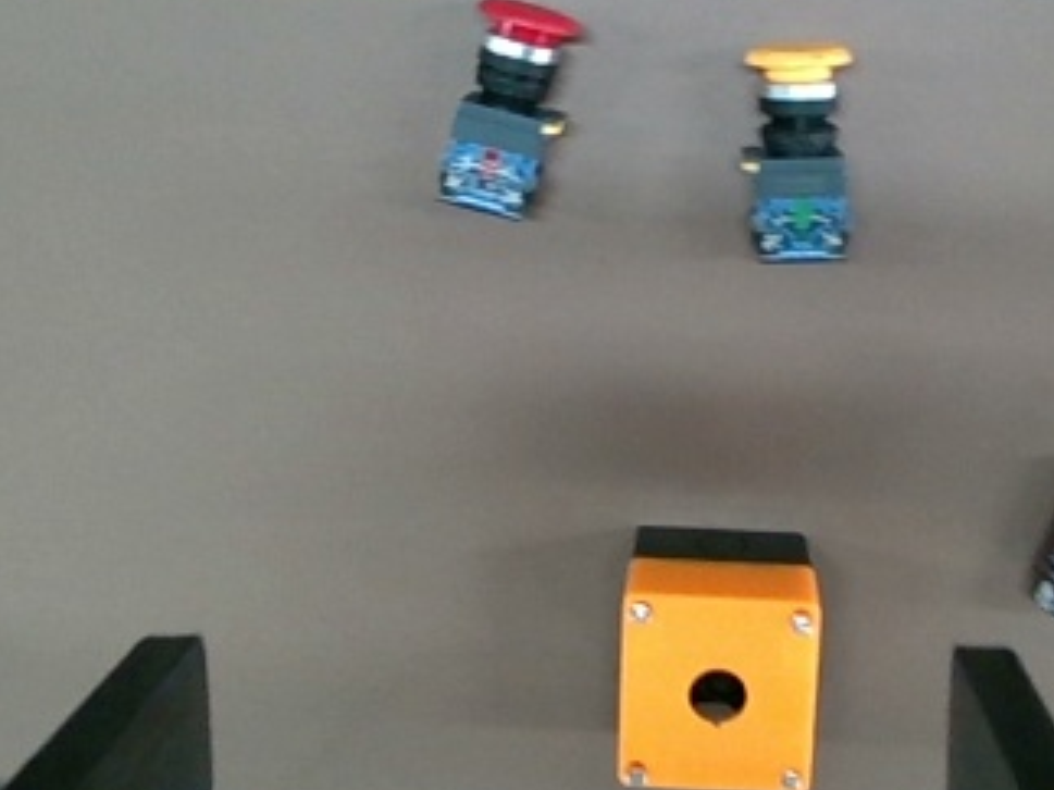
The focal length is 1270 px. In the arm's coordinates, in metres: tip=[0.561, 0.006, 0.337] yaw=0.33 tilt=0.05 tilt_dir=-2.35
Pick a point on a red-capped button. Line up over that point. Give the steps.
Red-capped button: at (530, 24)
Spot straight below the gripper: (675, 249)
Error right in the picture ≈ -0.051 m
Error up in the picture ≈ 0.089 m
Picture right, in the arm's axes = (cos(yaw), sin(yaw)) = (cos(0.33), sin(0.33)) = (0.946, 0.324)
Picture up, in the arm's axes = (-sin(yaw), cos(yaw)) = (-0.324, 0.946)
Move = error right * picture right + error up * picture up = -0.051 * (0.946, 0.324) + 0.089 * (-0.324, 0.946) = (-0.077, 0.068) m
New position = tip + move = (0.561, 0.006) + (-0.077, 0.068) = (0.484, 0.074) m
Distance to move = sqrt((-0.077)^2 + 0.068^2) = 0.103 m
Lined up already (within 0.02 m)? 0.103 >= 0.02, so no
